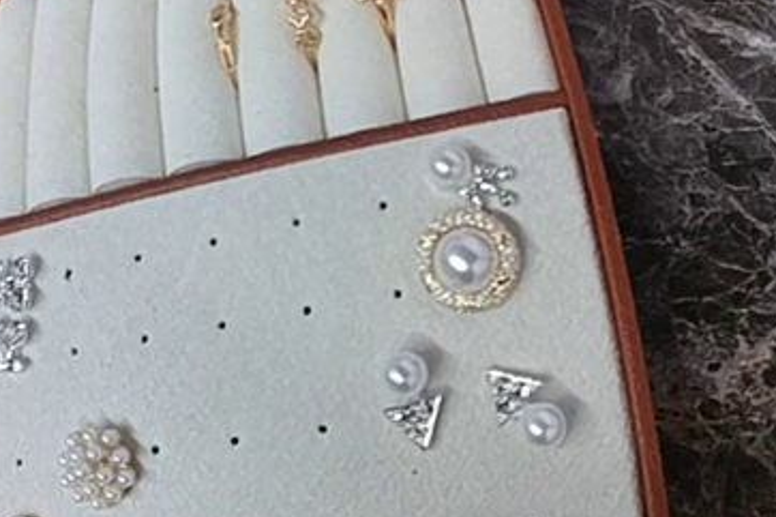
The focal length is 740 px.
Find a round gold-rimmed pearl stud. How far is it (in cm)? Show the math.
Location: (470, 249)
Endpoints: (419, 260), (521, 260)
Size in pixels = 521 − 419 = 102 px
Real size ≈ 1.5 cm
Distance = focal length × real size / size in pixels = 740 × 1.5 / 102 = 10.9 cm
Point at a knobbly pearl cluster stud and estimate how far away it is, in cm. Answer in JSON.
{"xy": [99, 477], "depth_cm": 11.4}
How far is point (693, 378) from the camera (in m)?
0.12
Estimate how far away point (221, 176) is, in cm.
12.3
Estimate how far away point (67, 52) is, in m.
0.14
